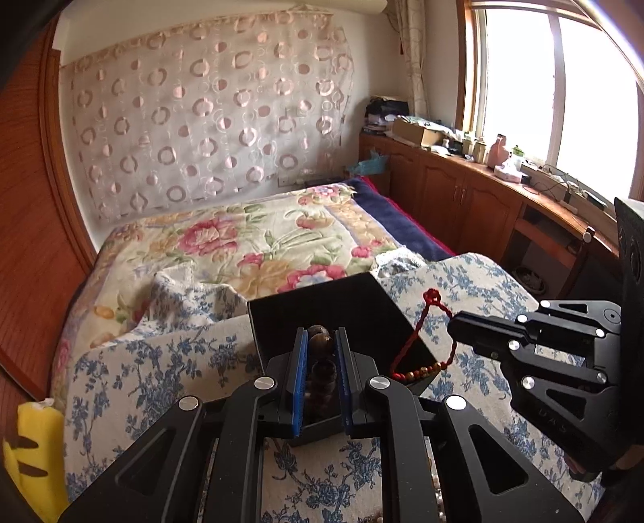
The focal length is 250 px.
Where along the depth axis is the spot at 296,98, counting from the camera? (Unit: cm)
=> 155.5 centimetres
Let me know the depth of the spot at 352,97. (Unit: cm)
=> 169.5 centimetres
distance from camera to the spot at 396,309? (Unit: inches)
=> 8.5 inches
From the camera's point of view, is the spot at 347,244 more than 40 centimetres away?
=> yes
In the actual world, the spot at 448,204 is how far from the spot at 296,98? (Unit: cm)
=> 136.2 centimetres
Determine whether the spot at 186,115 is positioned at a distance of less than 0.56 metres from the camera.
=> no
